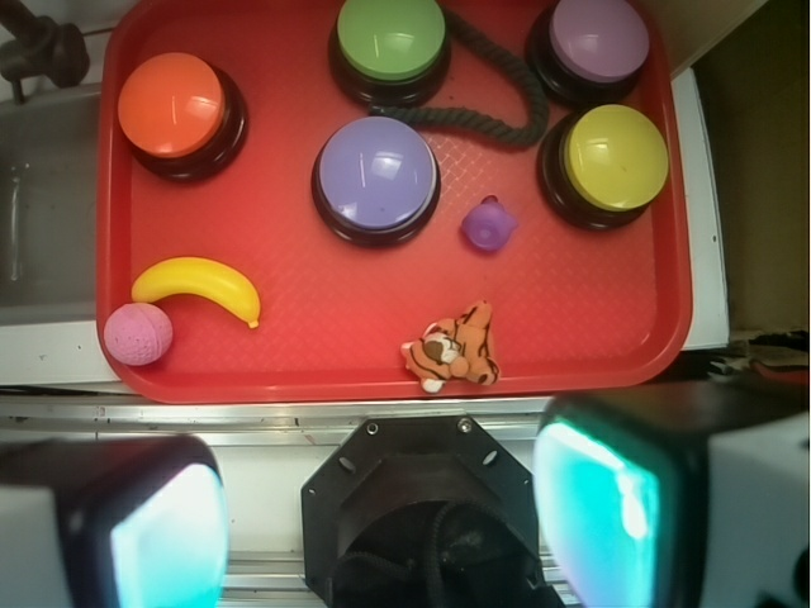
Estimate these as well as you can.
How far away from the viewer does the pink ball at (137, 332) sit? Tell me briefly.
Close to 24.8 cm.

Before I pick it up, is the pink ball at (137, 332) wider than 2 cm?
Yes.

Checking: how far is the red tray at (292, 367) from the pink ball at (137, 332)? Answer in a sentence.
The distance is about 9.7 cm.

